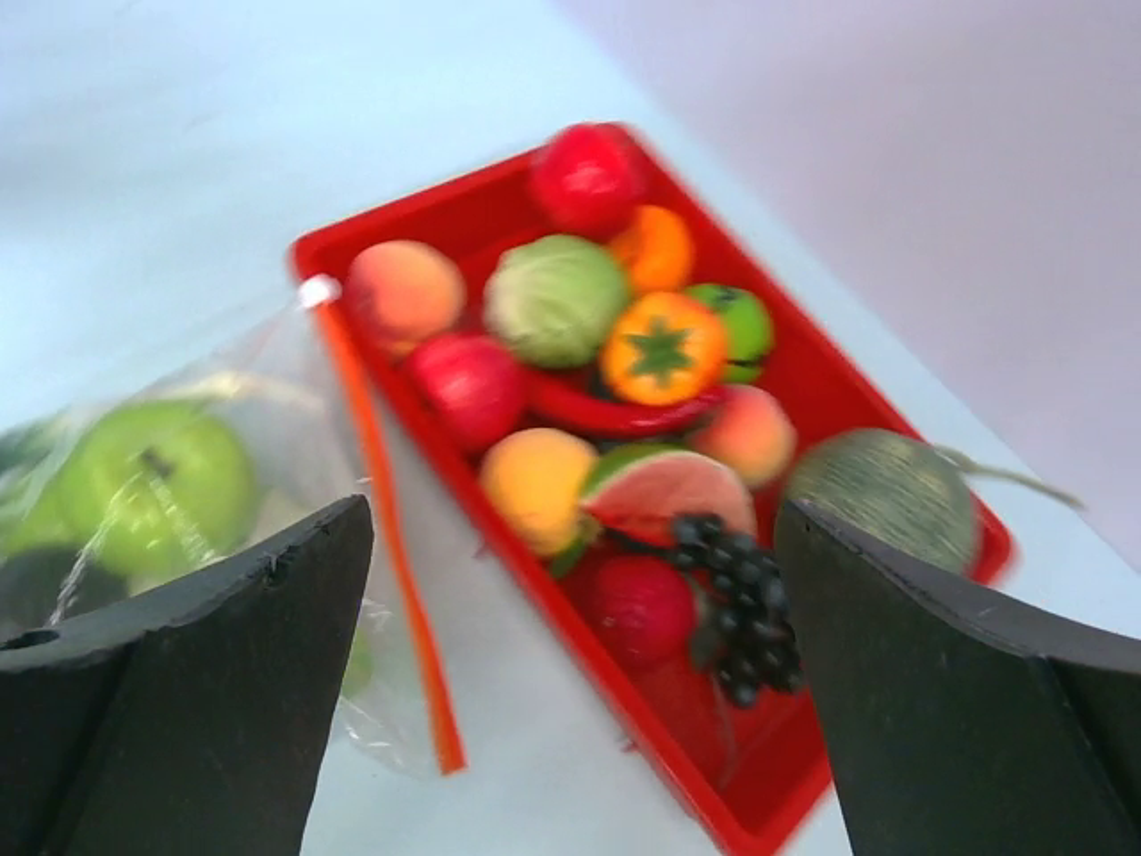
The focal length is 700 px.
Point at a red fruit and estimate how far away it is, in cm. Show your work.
Position in the image: (469, 378)
Opposite edges: (439, 336), (507, 432)
Span in pixels = √((507 - 439)² + (432 - 336)²) = 118 px
True span ≈ 7.3 cm
Distance from the camera = focal length · true span / span in pixels = 700 · 7.3 / 118 = 43.3 cm
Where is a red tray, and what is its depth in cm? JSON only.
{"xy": [751, 776], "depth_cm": 39.6}
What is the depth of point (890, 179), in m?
0.56
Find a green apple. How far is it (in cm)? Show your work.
Position in the image: (746, 320)
Opposite edges: (720, 285), (759, 376)
Span in pixels = √((759 - 720)² + (376 - 285)²) = 99 px
True span ≈ 7.1 cm
Distance from the camera = focal length · true span / span in pixels = 700 · 7.1 / 99 = 50.2 cm
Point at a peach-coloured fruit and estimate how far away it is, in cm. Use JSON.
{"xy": [751, 436], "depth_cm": 44.7}
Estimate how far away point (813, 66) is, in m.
0.55
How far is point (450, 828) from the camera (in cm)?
37.6
